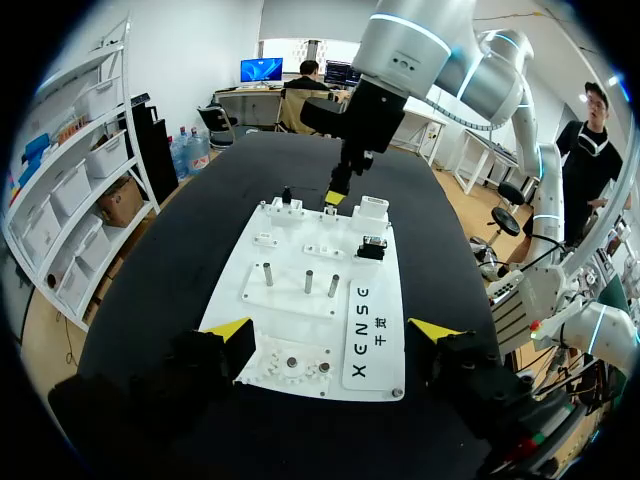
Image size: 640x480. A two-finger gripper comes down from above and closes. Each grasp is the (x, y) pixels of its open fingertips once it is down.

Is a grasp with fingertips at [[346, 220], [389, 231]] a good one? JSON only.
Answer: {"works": false, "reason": "misses"}

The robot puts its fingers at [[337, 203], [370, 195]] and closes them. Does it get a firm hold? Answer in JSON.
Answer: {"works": false, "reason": "misses"}

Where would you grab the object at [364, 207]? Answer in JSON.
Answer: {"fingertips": [[350, 209], [391, 221]]}

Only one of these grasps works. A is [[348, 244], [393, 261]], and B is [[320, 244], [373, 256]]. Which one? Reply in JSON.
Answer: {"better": "A", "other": "finger_hits_object"}

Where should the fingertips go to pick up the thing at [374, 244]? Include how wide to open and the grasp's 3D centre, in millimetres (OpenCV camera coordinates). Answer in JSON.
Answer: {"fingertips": [[347, 253], [390, 253]], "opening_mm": 68, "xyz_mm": [60, 13, 310]}

